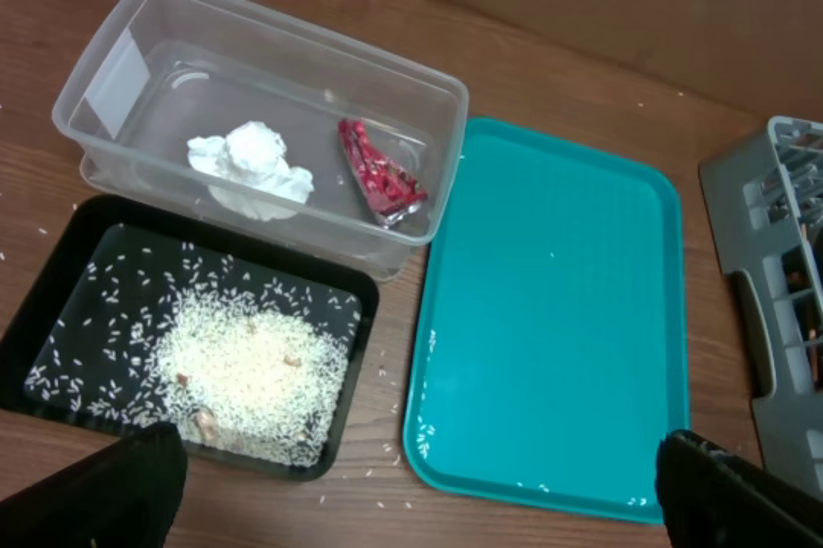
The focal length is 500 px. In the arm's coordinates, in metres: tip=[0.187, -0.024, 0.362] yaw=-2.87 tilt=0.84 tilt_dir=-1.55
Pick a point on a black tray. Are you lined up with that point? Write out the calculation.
Black tray: pixel (26, 350)
Spot straight below the gripper: (307, 453)
Error right in the image ~ -0.227 m
Error up in the image ~ 0.073 m
Image right, in the arm's axes = (cos(yaw), sin(yaw)) = (cos(-2.87), sin(-2.87)) = (-0.963, -0.268)
Image up, in the arm's axes = (-sin(yaw), cos(yaw)) = (0.268, -0.963)
Move = error right * image right + error up * image up = -0.227 * (-0.963, -0.268) + 0.073 * (0.268, -0.963) = (0.238, -0.009) m
Goal = tip + move = (0.187, -0.024) + (0.238, -0.009) = (0.425, -0.033) m
Length of the move = sqrt(0.238**2 + (-0.009)**2) = 0.238 m
Lined up (within 0.02 m)? 0.238 >= 0.02, so no
